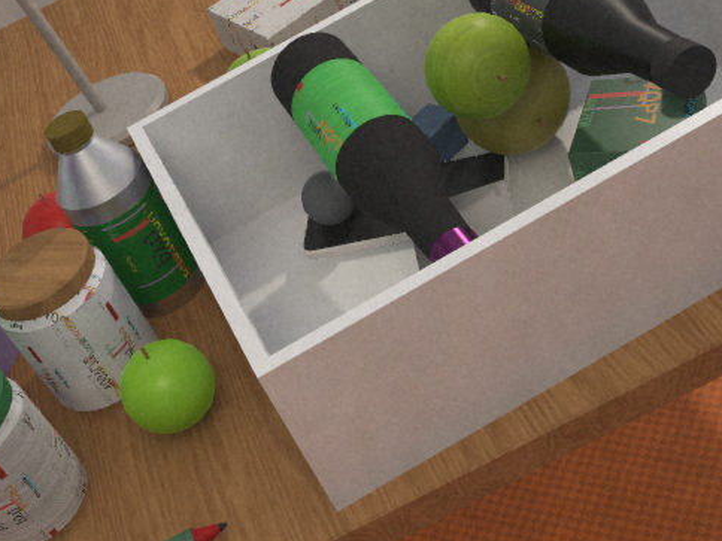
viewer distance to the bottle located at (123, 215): 29.7 inches
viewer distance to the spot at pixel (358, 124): 26.2 inches
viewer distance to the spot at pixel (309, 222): 32.2 inches
